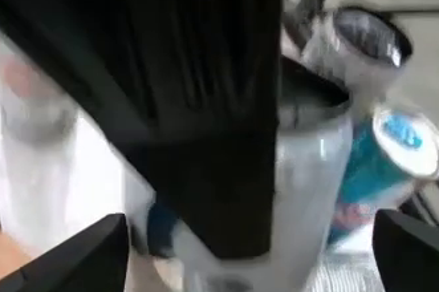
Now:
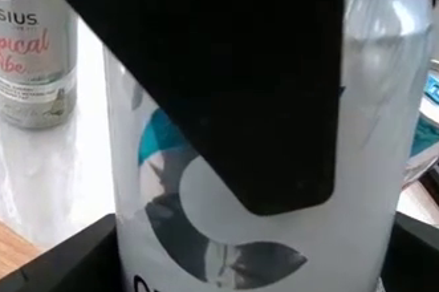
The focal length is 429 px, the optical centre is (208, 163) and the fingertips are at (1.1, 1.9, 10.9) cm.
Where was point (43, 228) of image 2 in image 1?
[41, 232]
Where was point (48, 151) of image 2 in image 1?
[49, 163]
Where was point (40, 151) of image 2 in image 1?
[41, 163]
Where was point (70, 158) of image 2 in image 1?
[69, 169]
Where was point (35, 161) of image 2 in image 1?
[36, 171]
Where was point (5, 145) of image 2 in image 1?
[9, 154]
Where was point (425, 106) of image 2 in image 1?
[394, 150]
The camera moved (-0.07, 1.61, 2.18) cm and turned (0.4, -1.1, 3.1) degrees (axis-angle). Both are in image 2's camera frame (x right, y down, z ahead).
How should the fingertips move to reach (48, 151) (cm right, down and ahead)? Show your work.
In image 1: (49, 163)
Lens distortion: small
Corrected for the turn = (49, 163) rotated by (-0.4, 1.1, -3.1) degrees = (59, 174)
Shift in y = 174 - 151 = 23 px
Pixels from centre = 174 - 163 = 11 px
Depth = (focal length * move down - pixels from centre * move ahead) / shift = (429 * 1.61 - 11 * 2.18) / 23 = (690.69 - 23.98) / 23 = 666.71 / 23 = 29.0 cm
Right of the camera = (x - centre x) * depth / focal length = (48 - 208) * 29.0 / 429 = -10.8 cm
Down from the camera = (y - centre y) * depth / focal length = (151 - 163) * 29.0 / 429 = -0.8 cm
Offset = (right, down, depth) - fingertips = (-10.8, -0.8, 29.0) - (1.1, 1.9, 10.9) = (-11.9, -2.7, 18.1) cm
Would the fingertips close on that exact spot? no
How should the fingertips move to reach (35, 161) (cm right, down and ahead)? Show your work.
In image 1: (36, 171)
Lens distortion: small
Corrected for the turn = (36, 171) rotated by (-0.4, 1.1, -3.1) degrees = (46, 183)
Shift in y = 183 - 161 = 22 px
Pixels from centre = 183 - 163 = 20 px
Depth = (focal length * move down - pixels from centre * move ahead) / shift = (429 * 1.61 - 20 * 2.18) / 22 = (690.69 - 43.6) / 22 = 647.09 / 22 = 29.4 cm
Right of the camera = (x - centre x) * depth / focal length = (35 - 208) * 29.4 / 429 = -11.9 cm
Down from the camera = (y - centre y) * depth / focal length = (161 - 163) * 29.4 / 429 = -0.1 cm
Offset = (right, down, depth) - fingertips = (-11.9, -0.1, 29.4) - (1.1, 1.9, 10.9) = (-13.0, -2.0, 18.5) cm
Would the fingertips close on that exact spot? no
